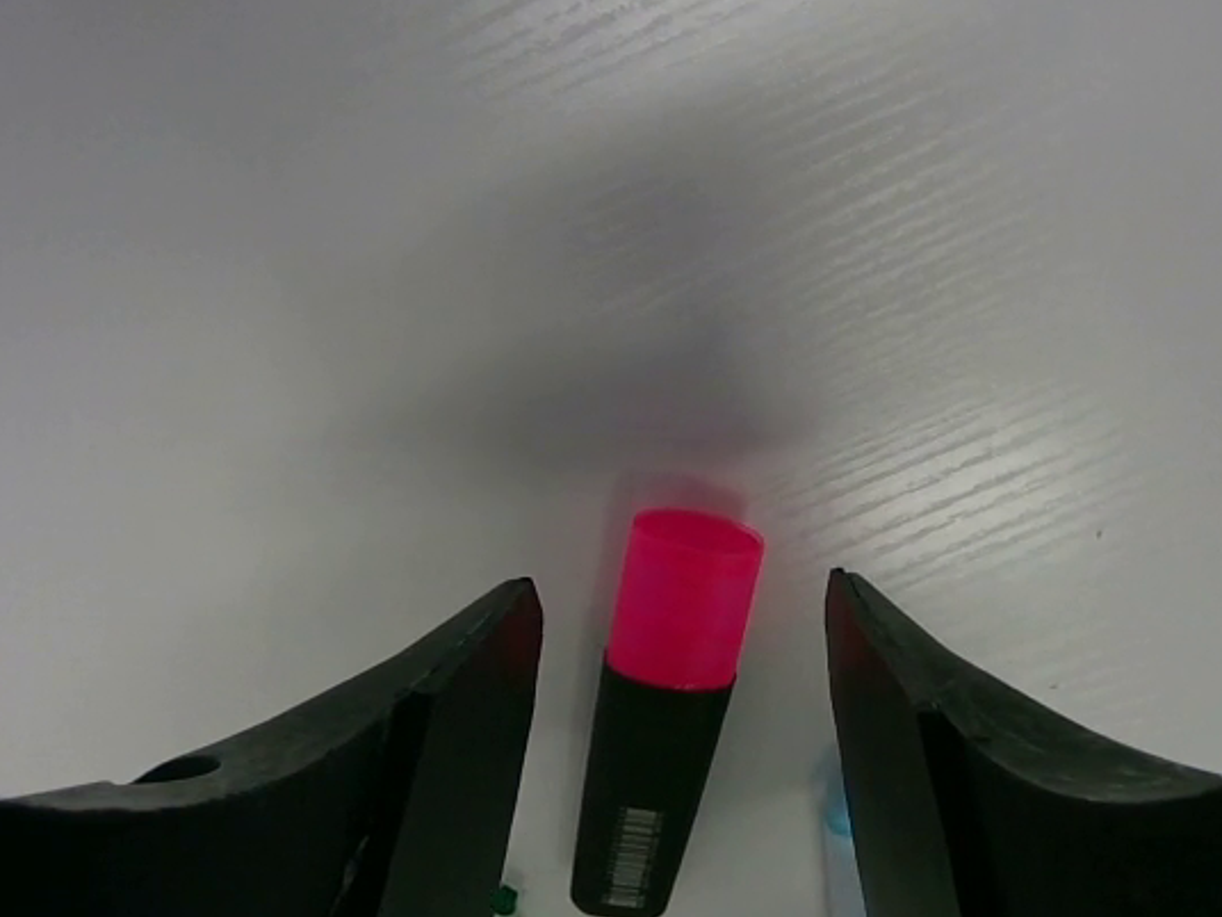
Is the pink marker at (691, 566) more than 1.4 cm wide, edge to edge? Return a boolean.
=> true
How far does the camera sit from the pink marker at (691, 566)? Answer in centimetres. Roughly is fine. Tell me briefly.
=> Maybe 17 cm.
